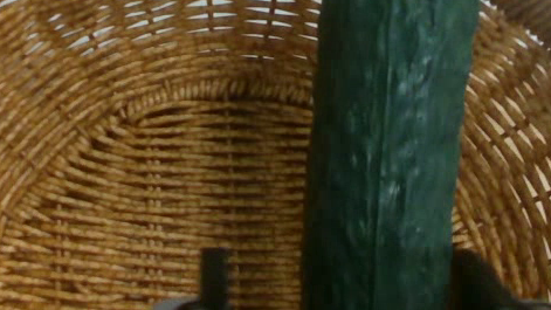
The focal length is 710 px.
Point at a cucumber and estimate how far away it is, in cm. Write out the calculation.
Location: (394, 131)
Opposite edges: (313, 120), (459, 134)
Apparent span = sqrt((459 - 313)^2 + (134 - 120)^2) = 147 px
Physical span ≈ 3.6 cm
Depth = focal length * physical span / apparent span = 710 * 3.6 / 147 = 17.4 cm
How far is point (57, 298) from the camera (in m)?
0.251
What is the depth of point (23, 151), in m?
0.254
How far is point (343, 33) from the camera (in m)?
0.177
